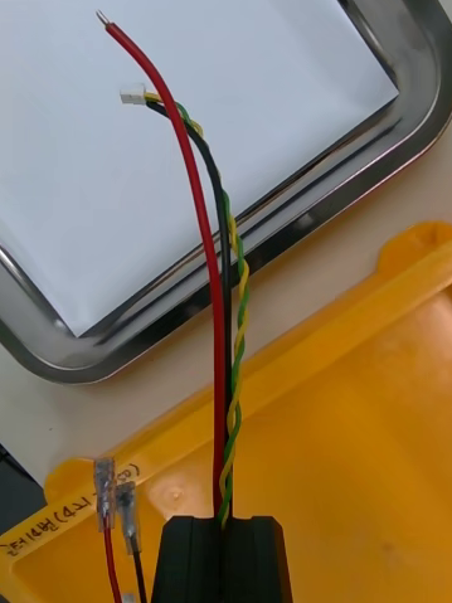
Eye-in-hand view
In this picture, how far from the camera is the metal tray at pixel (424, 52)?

Estimated at 20.9 cm.

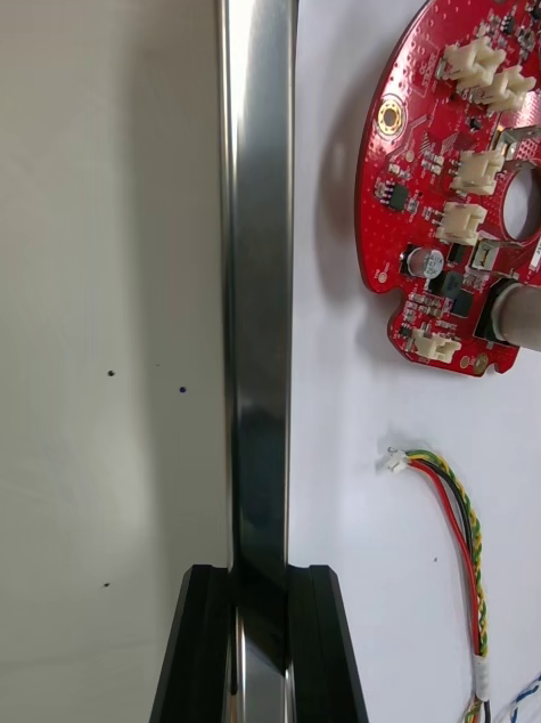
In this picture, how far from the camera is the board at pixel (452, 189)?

Estimated at 12.9 cm.

